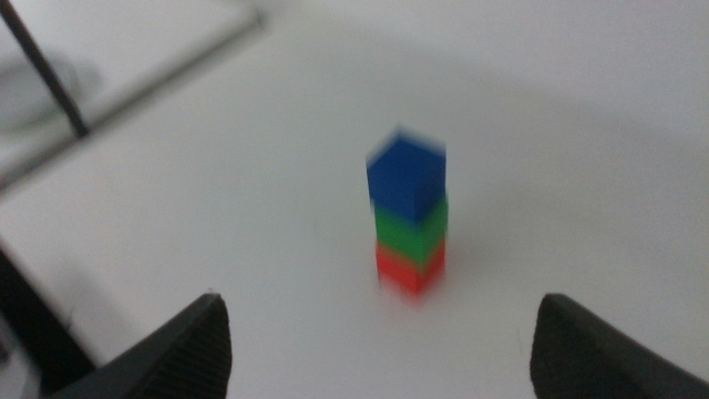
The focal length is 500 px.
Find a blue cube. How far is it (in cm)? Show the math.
Pixel: (407, 166)
Edges: (370, 159), (445, 192)
Size in the image = √((445 - 370)² + (192 - 159)²) = 82 px
True size ≈ 7.0 cm
Distance = focal length · true size / size in the image = 500 · 7.0 / 82 = 42.7 cm
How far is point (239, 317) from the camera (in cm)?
50.0
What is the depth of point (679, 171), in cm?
57.3
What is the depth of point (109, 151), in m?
0.700
